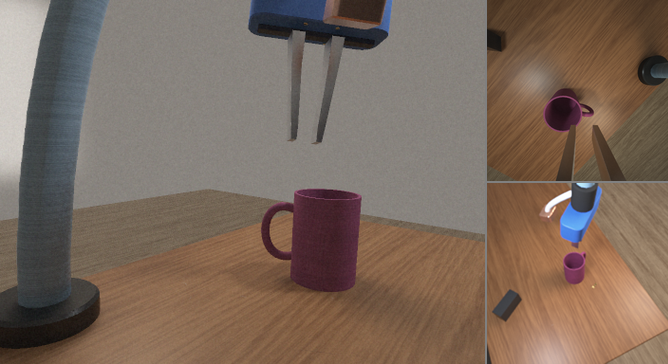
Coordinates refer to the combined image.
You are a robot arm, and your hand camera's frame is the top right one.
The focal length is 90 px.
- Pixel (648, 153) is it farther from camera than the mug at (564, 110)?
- Yes.
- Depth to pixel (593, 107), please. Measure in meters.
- 0.280 meters.
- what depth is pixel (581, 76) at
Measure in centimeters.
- 26.0 centimeters.
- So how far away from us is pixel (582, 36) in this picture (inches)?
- 9.6 inches.
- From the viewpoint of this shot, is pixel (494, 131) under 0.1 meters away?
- No.
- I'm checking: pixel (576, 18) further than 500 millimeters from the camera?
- No.
